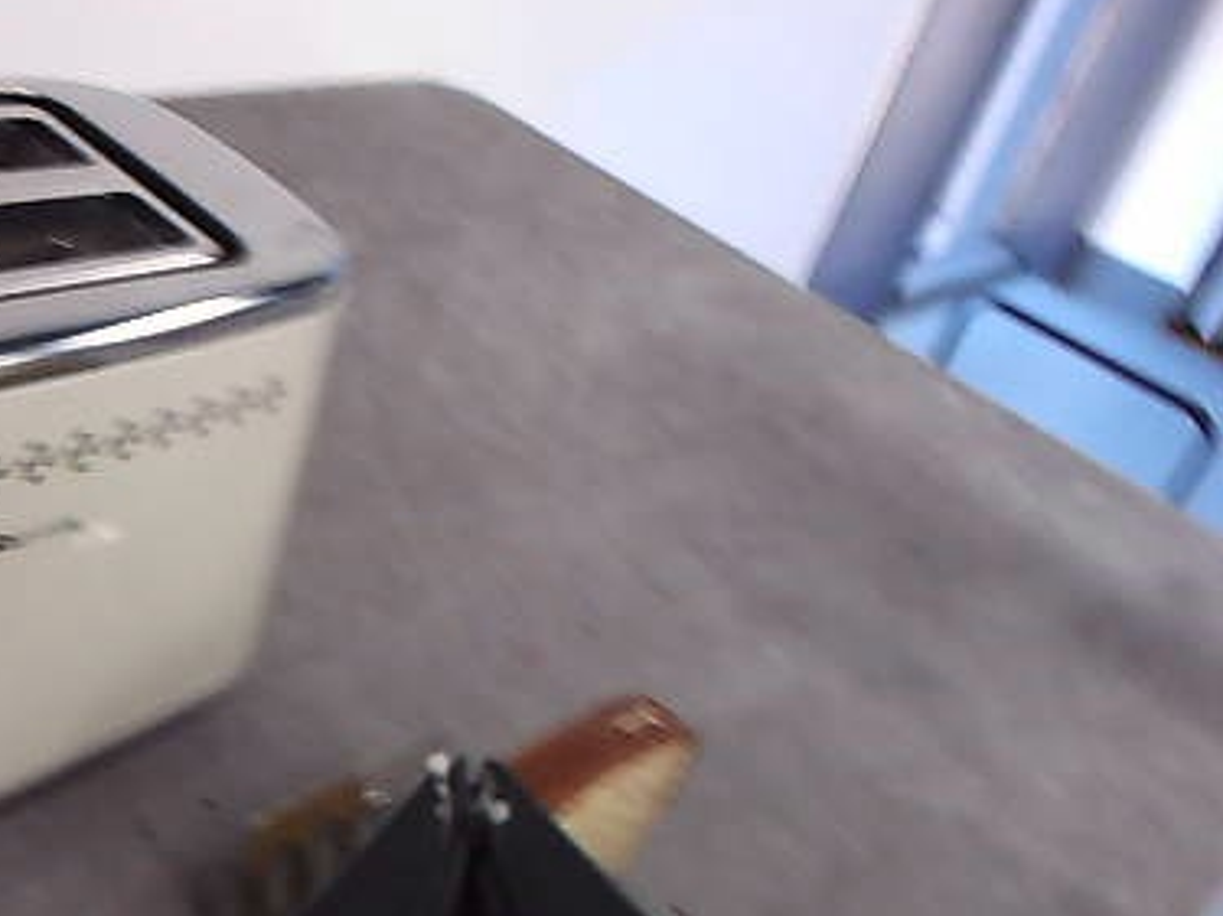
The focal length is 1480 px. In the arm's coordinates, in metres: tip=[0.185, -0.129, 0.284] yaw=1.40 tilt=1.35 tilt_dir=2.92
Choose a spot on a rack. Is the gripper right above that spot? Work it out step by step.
Rack: pixel (308, 855)
Going straight down, the gripper lands: below the picture
Gap right in the picture ≈ 0.005 m
Gap up in the picture ≈ 0.222 m
Picture right, in the arm's axes = (cos(yaw), sin(yaw)) = (cos(1.40), sin(1.40)) = (0.170, 0.985)
Picture up, in the arm's axes = (-sin(yaw), cos(yaw)) = (-0.985, 0.170)
Move = gap right · picture right + gap up · picture up = 0.005 · (0.170, 0.985) + 0.222 · (-0.985, 0.170) = (-0.218, 0.043) m
Goal = tip + move = (0.185, -0.129) + (-0.218, 0.043) = (-0.033, -0.086) m
Length of the move = √((-0.218)² + 0.043²) = 0.222 m
Lined up (within 0.02 m)? 0.222 ≥ 0.02, so no
